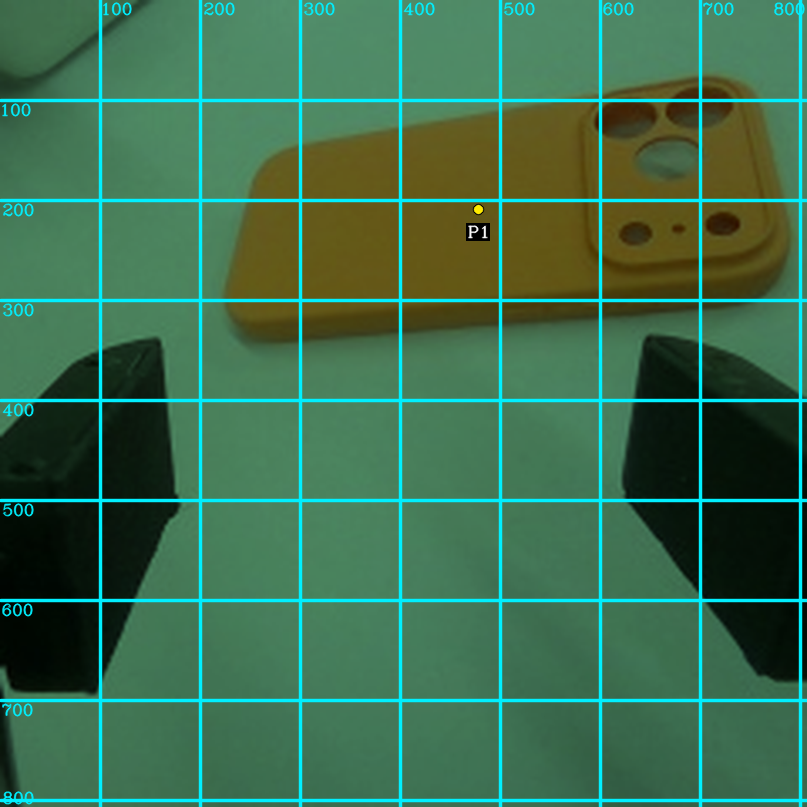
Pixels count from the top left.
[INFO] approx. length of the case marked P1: 6.0 inches
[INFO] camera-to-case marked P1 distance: 8.2 inches
